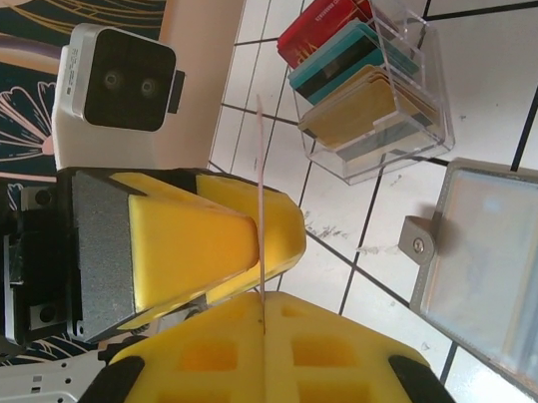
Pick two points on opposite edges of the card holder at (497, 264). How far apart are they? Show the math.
Real span ≈ 11.0 cm
Edge pixels: (487, 164), (487, 362)
Span in the image = 362 − 164 = 198 px
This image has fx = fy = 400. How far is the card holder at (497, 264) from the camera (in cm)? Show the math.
Distance from the camera = focal length × real span ÷ span in the image = 400 × 11.0 ÷ 198 = 22.2 cm
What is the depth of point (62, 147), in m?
0.166
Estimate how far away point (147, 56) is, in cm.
17.8
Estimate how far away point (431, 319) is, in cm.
24.6
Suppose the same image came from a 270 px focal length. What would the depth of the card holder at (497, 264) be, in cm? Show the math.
Distance from the camera = focal length × real span ÷ span in the image = 270 × 11.0 ÷ 198 = 15.0 cm
